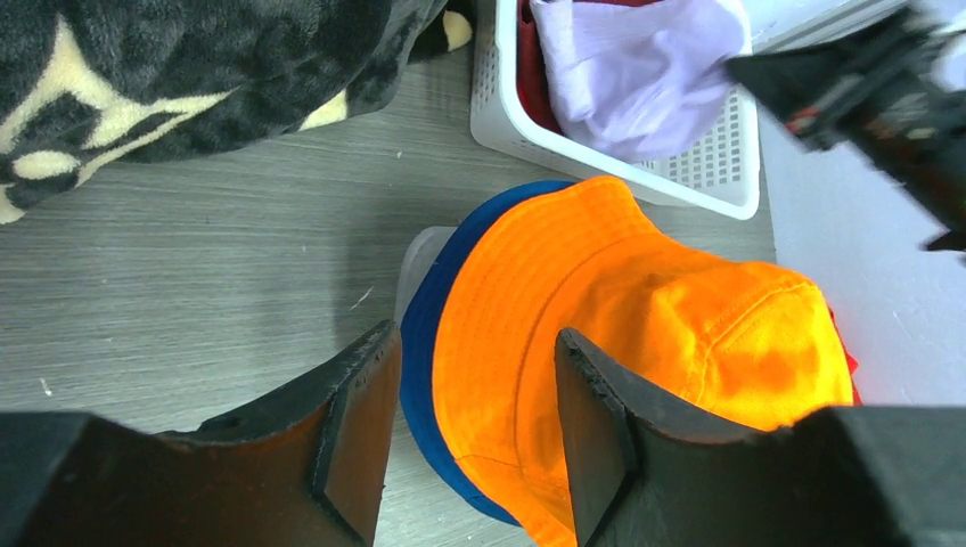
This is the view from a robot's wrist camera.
Operator: With x increasing rightward in the image, would sorting the list [the orange hat at (649, 296), the blue hat at (424, 342)] by descending x leave it unchanged?
A: yes
B: no
Robot: A
Operator: If the orange hat at (649, 296) and the blue hat at (424, 342) traded places, would the blue hat at (424, 342) end up to the right or left of the orange hat at (649, 296)?
A: left
B: right
Robot: B
